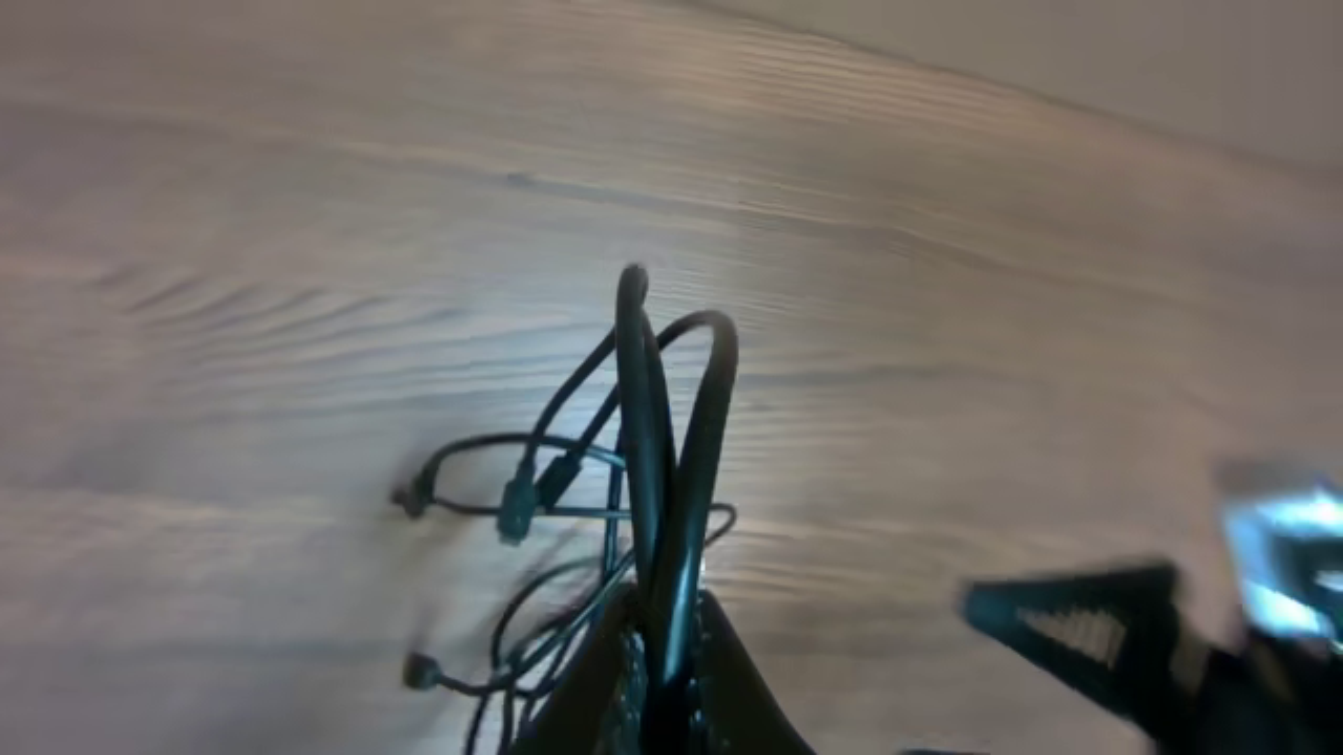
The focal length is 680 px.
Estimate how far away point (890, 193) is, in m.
0.530
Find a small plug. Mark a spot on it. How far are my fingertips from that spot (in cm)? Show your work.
Where the fingertips would meet: at (666, 619), depth ≈ 9.5 cm
Small plug: at (519, 491), depth ≈ 40.3 cm
Ahead = object depth - fingertip depth = 40.3 - 9.5 = 30.8 cm
Right of the fingertips ≈ -9.0 cm
Down from the fingertips ≈ 3.3 cm
Total distance = sqrt(ahead^2 + right^2 + down^2) = sqrt(30.8^2 + (-9.0)^2 + 3.3^2) = 32.3 cm
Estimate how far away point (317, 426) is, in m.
0.377
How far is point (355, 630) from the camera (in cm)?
36.4
